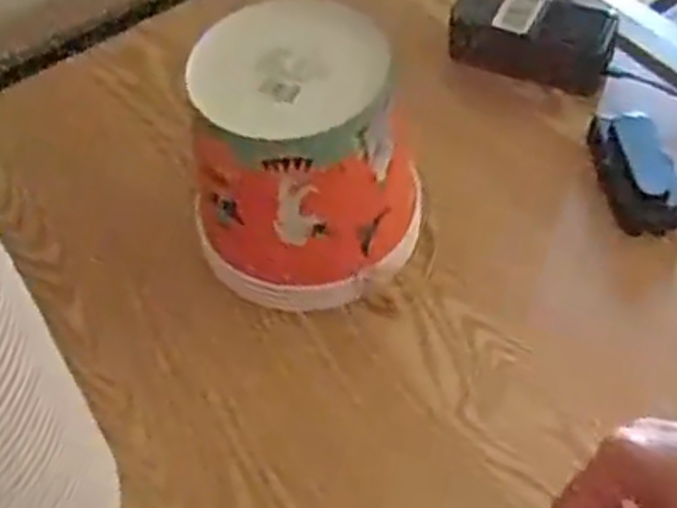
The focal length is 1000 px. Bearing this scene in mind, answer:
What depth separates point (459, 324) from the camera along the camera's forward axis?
0.69 m

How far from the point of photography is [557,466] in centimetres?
62.0

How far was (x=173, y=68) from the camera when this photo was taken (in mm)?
878

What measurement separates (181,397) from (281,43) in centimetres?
24.5

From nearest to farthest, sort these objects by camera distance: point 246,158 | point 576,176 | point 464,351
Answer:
point 246,158
point 464,351
point 576,176

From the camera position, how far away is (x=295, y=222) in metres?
0.64

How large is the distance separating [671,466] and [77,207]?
1.685 ft

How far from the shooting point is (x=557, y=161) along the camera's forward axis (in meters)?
0.77

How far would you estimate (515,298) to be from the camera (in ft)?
2.29

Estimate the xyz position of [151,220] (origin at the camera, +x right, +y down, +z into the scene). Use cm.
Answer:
(-14.6, -2.6, 77.9)

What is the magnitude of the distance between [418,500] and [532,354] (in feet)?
0.43

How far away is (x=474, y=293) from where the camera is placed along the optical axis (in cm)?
69.7

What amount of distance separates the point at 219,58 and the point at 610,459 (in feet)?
1.15

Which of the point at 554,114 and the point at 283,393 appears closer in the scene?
the point at 283,393

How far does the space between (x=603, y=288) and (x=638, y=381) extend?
0.240 feet

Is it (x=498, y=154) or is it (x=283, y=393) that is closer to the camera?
(x=283, y=393)

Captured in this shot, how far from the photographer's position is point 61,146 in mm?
823

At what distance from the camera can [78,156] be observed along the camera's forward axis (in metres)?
0.82

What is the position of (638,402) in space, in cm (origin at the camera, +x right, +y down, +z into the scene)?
(19.4, 9.6, 65.4)

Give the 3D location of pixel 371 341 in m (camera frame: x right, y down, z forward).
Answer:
(0.022, 0.059, 0.680)

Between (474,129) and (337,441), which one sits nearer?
(337,441)

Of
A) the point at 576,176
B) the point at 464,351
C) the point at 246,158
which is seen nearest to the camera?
the point at 246,158
